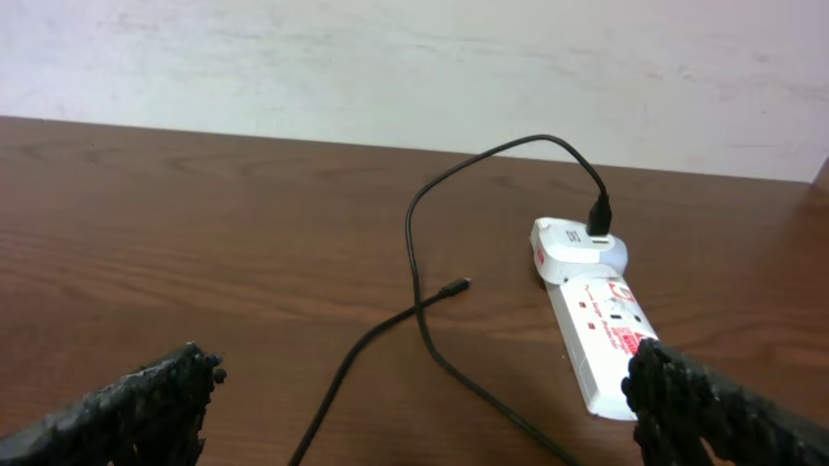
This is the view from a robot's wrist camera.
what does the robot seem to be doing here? It looks like it's handling a charging setup, maybe plugging in or unplugging something.
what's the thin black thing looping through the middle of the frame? a black charging cable
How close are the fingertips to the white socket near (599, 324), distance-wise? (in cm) 27.4 cm
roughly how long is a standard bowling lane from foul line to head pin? It's about 18.3 metres, or 60 feet.
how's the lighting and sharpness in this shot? The lighting is adequate and a bit dim on the table, and the image is slightly soft but clear enough to make things out.
